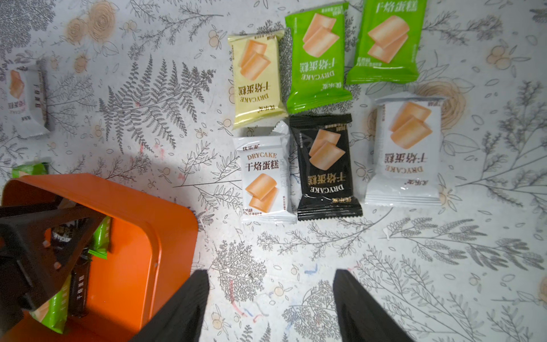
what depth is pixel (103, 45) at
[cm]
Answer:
~22.8 centimetres
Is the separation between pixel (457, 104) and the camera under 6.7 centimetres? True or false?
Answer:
false
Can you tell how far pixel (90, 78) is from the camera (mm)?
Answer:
~234 millimetres
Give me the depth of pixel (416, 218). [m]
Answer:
~0.164 metres
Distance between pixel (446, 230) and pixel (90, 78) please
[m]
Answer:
~0.405 metres
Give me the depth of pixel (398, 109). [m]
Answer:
~0.149 metres
